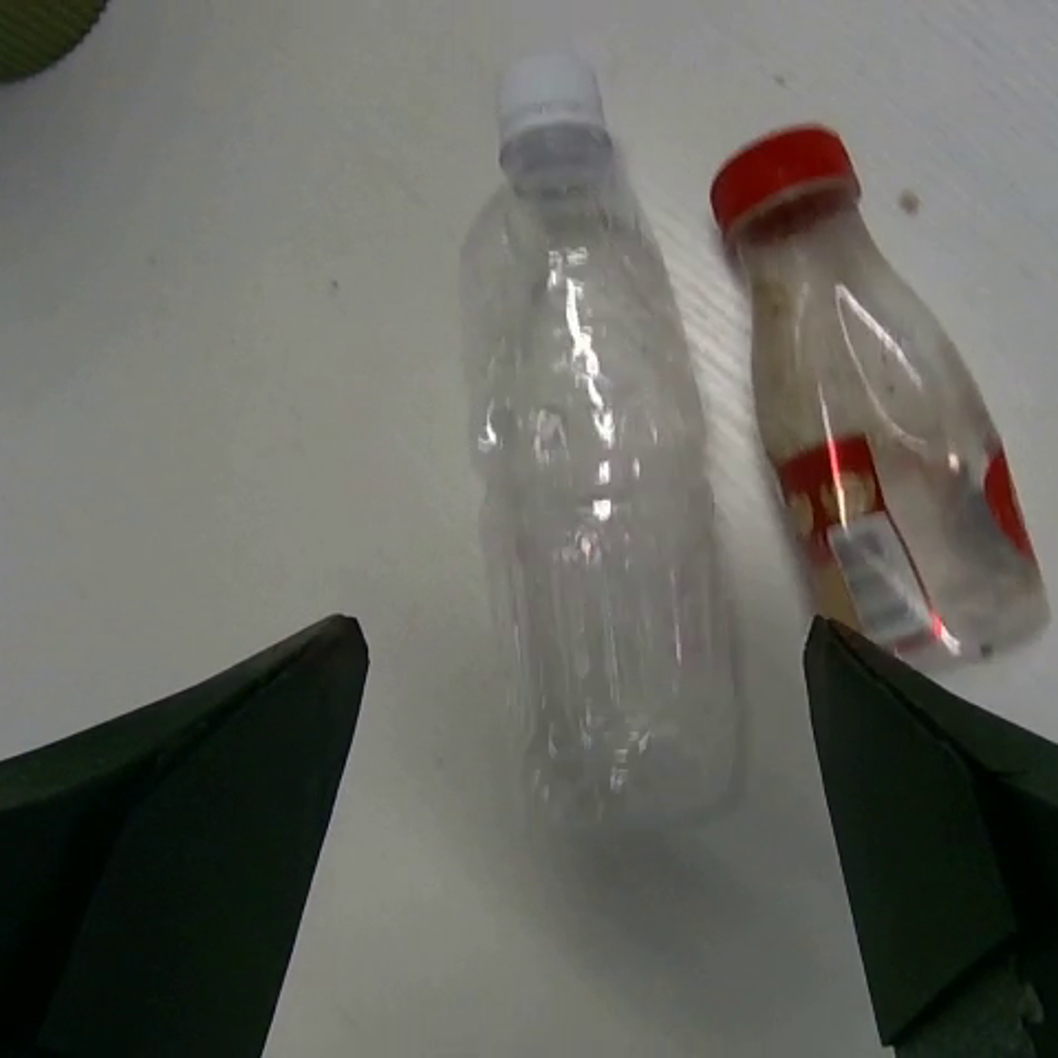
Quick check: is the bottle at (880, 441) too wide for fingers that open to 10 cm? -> no
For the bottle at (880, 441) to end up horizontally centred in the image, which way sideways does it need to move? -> left
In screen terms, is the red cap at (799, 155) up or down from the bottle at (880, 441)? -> up
